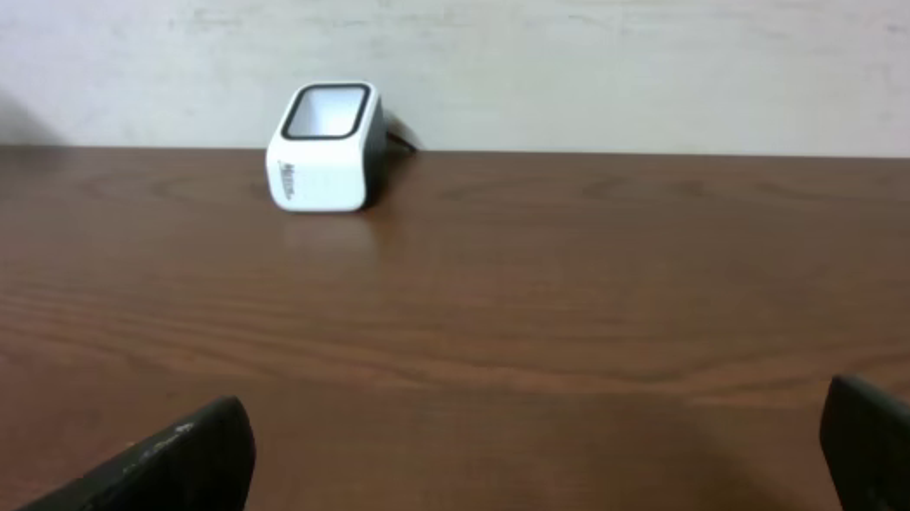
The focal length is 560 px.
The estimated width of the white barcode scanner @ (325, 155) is 10 cm.
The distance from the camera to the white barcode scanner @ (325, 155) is 48 cm.
